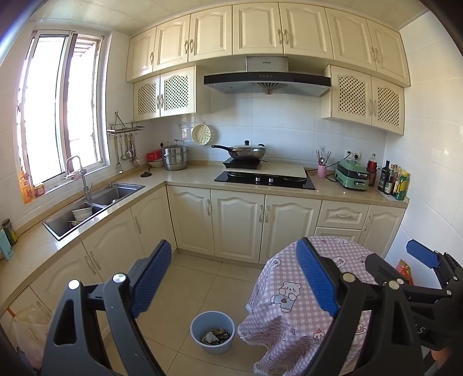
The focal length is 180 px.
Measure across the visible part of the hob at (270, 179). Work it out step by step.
Real span: about 76.4 cm
Endpoints: (219, 175), (312, 183)
Span in the image = sqrt((312 - 219)^2 + (183 - 175)^2) = 93 px
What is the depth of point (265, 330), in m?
0.52
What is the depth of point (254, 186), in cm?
124.7
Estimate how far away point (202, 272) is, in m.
1.47
